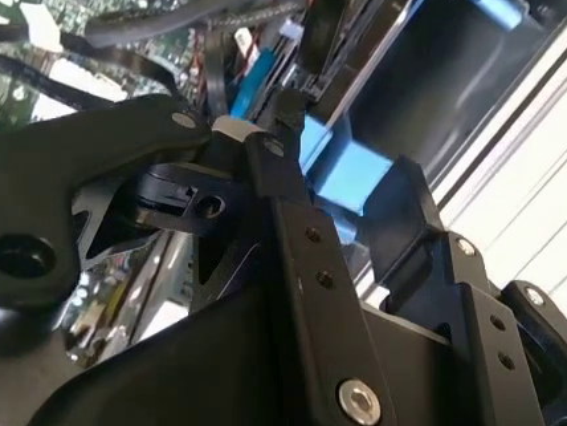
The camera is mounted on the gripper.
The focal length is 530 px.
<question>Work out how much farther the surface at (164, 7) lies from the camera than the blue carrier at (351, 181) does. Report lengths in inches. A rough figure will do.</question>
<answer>Approx. 4 in.</answer>
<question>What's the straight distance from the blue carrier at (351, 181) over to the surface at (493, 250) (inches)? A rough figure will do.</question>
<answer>Approx. 10 in.</answer>
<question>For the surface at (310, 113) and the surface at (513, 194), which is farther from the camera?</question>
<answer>The surface at (513, 194).</answer>
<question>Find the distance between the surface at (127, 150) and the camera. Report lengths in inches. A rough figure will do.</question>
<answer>Approx. 4 in.</answer>
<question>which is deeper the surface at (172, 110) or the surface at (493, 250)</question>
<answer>The surface at (493, 250).</answer>
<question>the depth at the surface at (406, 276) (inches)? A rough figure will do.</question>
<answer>Approx. 5 in.</answer>
